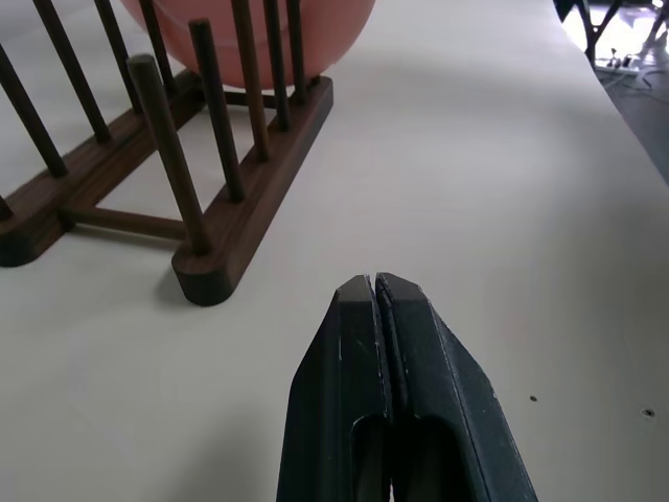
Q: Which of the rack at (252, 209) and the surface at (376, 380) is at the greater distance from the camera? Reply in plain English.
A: Out of the rack at (252, 209) and the surface at (376, 380), the one further from the camera is the rack at (252, 209).
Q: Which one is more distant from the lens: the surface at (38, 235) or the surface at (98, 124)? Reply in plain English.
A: Between the surface at (38, 235) and the surface at (98, 124), the one lying at greater depth is the surface at (98, 124).
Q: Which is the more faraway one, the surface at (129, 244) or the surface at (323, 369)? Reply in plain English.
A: In this photo, of the surface at (129, 244) and the surface at (323, 369), the more distant one is the surface at (129, 244).
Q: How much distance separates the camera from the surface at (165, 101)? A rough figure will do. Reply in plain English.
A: Relative to the camera, the surface at (165, 101) sits at a depth of 148mm.
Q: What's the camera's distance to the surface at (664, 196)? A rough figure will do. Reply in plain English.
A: The camera is separated from the surface at (664, 196) by 246mm.
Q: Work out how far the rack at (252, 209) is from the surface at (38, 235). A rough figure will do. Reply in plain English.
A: A straight line from the rack at (252, 209) to the surface at (38, 235) would be 111mm long.
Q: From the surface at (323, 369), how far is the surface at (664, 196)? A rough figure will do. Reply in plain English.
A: The distance of the surface at (323, 369) from the surface at (664, 196) is about 275mm.
